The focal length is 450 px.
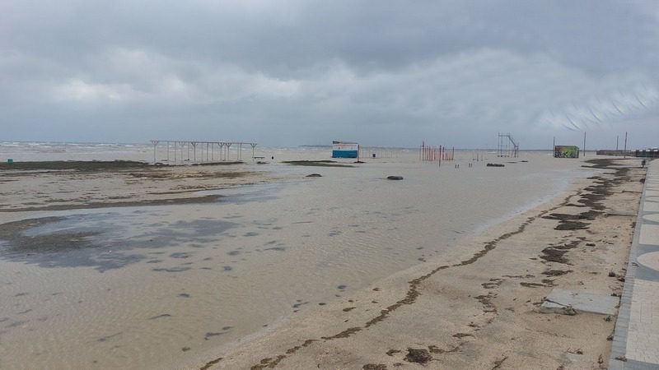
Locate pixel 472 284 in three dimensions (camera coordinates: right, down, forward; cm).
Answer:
(205, 143, 648)

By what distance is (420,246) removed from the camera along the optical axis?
930cm

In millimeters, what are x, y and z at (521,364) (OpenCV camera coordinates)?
(1668, 1561, 3926)

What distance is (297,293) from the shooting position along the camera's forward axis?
632cm

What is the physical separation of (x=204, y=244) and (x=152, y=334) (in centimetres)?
453

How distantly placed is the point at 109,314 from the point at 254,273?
2.31m

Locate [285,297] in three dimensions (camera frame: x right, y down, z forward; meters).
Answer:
(-0.60, 1.53, 6.18)

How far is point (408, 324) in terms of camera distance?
5.00m

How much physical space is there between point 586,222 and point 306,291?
339 inches

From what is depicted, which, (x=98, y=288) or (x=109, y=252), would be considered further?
(x=109, y=252)

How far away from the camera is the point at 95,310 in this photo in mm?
5691

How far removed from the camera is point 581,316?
4.96 metres

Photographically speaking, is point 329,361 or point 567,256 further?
point 567,256

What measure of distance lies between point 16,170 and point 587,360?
36.9m

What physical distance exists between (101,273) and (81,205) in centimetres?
947

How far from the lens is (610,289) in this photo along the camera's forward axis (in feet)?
19.1

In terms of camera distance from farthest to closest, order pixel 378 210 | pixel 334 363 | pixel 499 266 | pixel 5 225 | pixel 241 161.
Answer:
pixel 241 161 > pixel 378 210 > pixel 5 225 > pixel 499 266 > pixel 334 363

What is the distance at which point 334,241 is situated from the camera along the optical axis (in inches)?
383

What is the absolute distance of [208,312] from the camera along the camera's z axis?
18.3 ft

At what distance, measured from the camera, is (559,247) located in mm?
8828

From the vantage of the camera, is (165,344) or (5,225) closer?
(165,344)

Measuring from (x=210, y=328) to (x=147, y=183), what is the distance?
20.8 metres

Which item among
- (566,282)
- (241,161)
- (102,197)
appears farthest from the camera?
(241,161)
